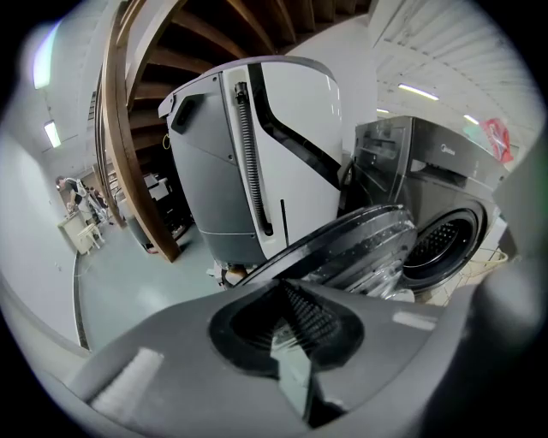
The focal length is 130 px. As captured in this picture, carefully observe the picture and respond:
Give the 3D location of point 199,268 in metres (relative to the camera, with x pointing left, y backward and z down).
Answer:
(0.614, -0.894, 0.405)

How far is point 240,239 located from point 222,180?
0.26 meters

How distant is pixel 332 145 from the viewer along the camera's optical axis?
36.6cm

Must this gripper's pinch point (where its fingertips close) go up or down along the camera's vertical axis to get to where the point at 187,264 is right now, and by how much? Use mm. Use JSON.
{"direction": "down", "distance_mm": 345}

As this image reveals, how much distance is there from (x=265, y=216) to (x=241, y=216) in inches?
3.59

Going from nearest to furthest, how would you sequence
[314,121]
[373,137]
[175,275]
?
[314,121], [373,137], [175,275]

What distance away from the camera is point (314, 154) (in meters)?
0.36

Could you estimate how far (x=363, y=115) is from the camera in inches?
41.39

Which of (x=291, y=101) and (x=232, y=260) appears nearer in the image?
(x=291, y=101)

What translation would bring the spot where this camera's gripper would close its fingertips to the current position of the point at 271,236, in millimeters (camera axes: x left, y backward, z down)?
(33, -395, 23)

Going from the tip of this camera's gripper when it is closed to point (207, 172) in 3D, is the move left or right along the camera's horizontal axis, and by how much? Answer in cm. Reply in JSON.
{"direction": "left", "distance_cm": 24.3}

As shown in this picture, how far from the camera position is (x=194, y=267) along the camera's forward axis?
90.1 cm

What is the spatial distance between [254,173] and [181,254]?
1.13 meters

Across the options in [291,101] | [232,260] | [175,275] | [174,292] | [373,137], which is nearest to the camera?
[291,101]

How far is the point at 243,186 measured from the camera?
402 millimetres

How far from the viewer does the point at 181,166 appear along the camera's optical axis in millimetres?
397

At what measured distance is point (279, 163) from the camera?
36.5cm

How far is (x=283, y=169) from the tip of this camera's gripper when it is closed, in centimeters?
33.0

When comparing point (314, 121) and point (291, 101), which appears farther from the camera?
point (314, 121)

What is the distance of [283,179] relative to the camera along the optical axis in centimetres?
38.9

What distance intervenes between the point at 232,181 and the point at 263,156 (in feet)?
0.42

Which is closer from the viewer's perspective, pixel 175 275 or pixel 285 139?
pixel 285 139

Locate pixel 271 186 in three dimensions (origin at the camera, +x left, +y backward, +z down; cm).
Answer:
(2.0, -40.1, -9.7)

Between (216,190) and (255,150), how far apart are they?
0.647ft

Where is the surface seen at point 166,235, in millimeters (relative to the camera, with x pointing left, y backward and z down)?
(952, -901, 158)

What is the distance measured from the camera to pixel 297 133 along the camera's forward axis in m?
0.33

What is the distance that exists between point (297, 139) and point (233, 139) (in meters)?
0.19
